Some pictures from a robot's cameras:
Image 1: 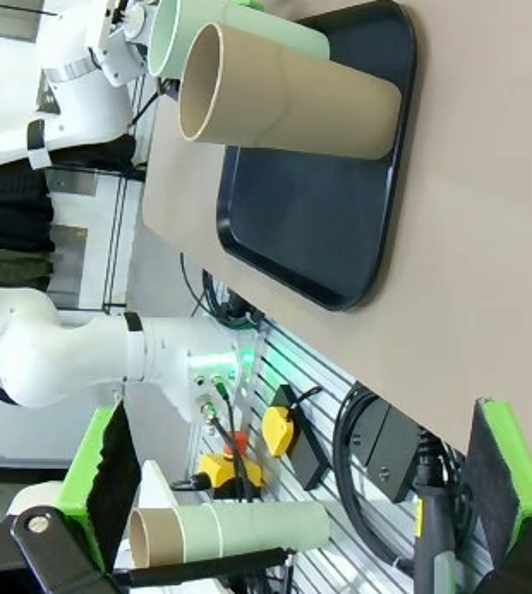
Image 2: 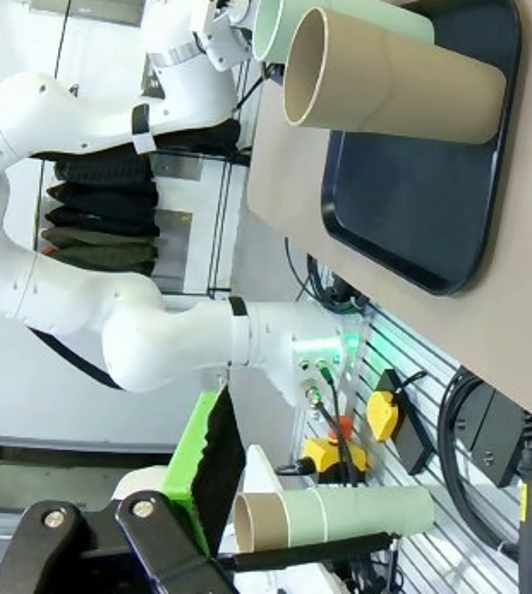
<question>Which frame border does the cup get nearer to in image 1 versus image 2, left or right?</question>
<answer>Left</answer>
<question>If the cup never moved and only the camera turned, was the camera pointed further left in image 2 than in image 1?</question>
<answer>Yes</answer>
